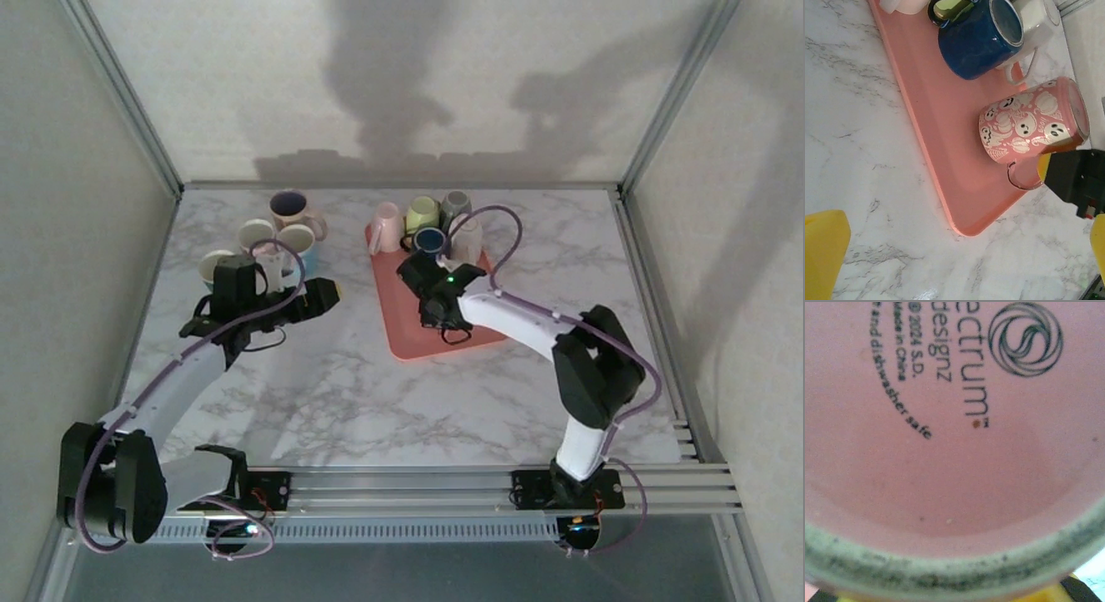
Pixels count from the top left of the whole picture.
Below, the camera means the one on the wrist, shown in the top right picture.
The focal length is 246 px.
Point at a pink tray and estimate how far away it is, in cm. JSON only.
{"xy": [944, 124], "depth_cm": 31.1}
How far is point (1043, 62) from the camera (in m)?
0.569
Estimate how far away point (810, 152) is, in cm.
20.3
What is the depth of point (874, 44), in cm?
26.5
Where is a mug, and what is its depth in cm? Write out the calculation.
Location: (1032, 122)
Edge pixels: (990, 156), (1079, 92)
Size in pixels = √((1079 − 990)² + (156 − 92)²) = 110 px
True size ≈ 13.6 cm
Depth = focal length × true size ÷ size in pixels = 246 × 13.6 ÷ 110 = 30.4 cm
